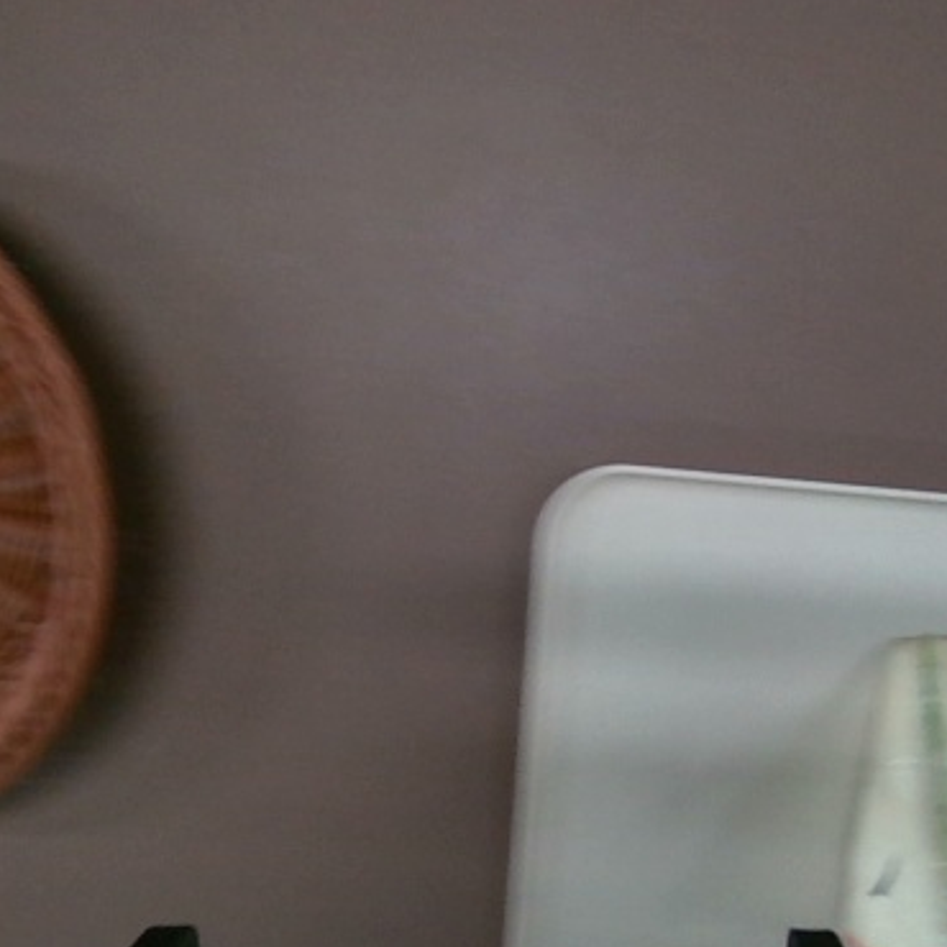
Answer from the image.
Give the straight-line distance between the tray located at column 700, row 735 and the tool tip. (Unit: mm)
279 millimetres
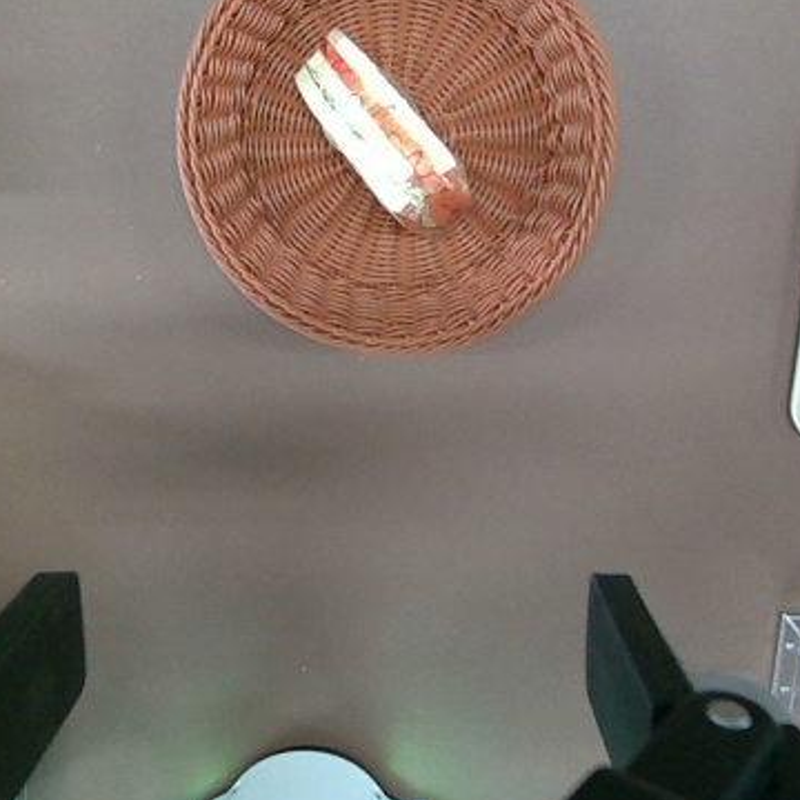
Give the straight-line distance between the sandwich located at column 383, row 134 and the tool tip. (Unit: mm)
398 millimetres
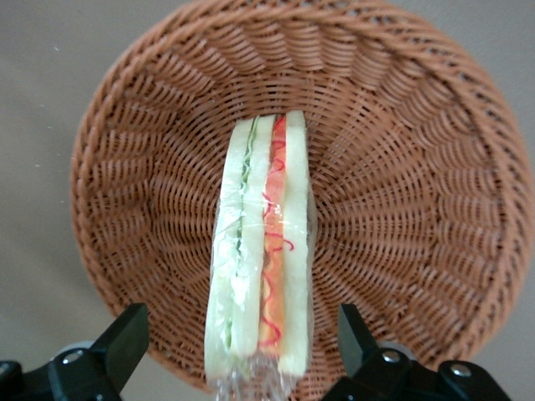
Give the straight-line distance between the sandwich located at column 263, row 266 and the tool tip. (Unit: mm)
24 millimetres
